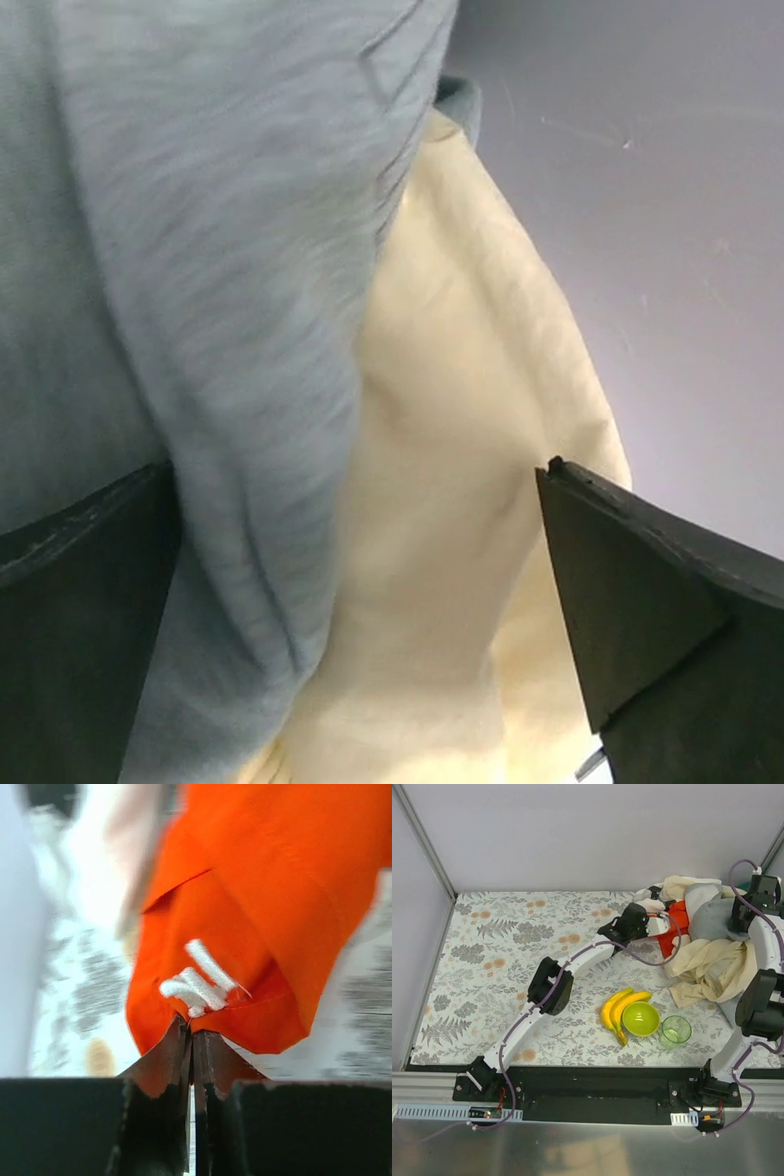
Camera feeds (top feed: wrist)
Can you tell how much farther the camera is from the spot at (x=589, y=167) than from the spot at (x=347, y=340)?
Around 0.087 m, I think.

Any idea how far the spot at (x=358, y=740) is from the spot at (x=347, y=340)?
Estimated: 0.092 m.

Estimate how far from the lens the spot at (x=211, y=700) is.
Around 0.132 m.

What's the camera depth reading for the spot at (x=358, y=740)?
Estimated at 0.145 m.

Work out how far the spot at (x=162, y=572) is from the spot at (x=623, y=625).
approx 0.089 m

